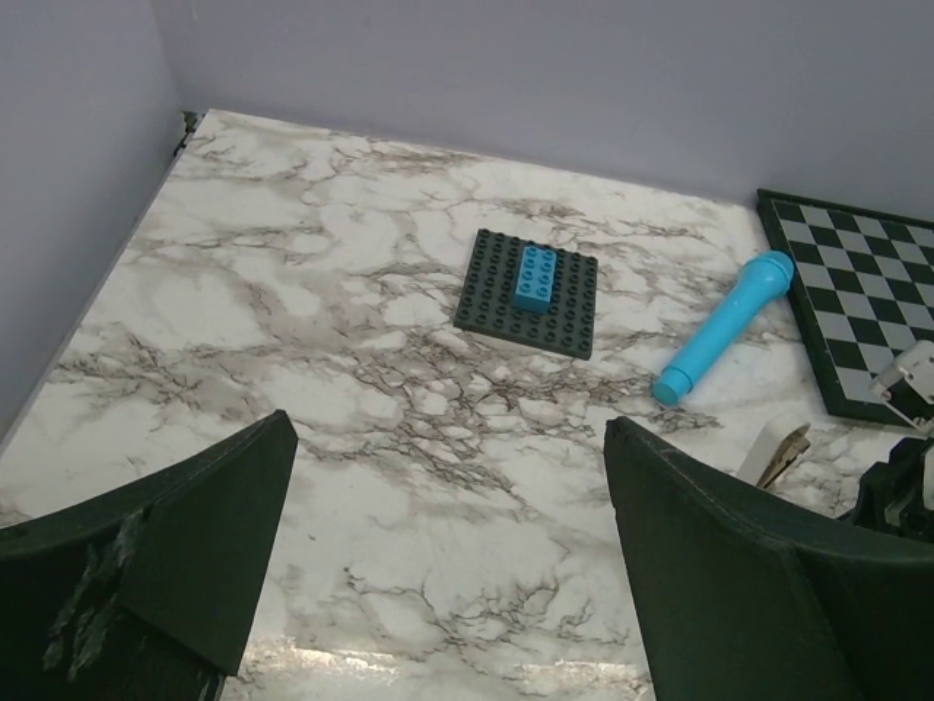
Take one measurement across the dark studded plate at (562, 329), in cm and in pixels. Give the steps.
Actual size: about 12.7 cm
Opposite edges: (466, 277), (595, 310)
Apparent size = sqrt((595 - 466)^2 + (310 - 277)^2) = 133 px
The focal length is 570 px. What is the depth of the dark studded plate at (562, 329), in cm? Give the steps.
Depth = focal length * actual size / apparent size = 570 * 12.7 / 133 = 54.4 cm
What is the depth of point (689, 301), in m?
0.589
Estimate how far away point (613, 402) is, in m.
0.500
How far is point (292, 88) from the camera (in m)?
0.633
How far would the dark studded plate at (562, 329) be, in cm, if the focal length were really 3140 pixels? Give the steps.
Depth = focal length * actual size / apparent size = 3140 * 12.7 / 133 = 299.8 cm
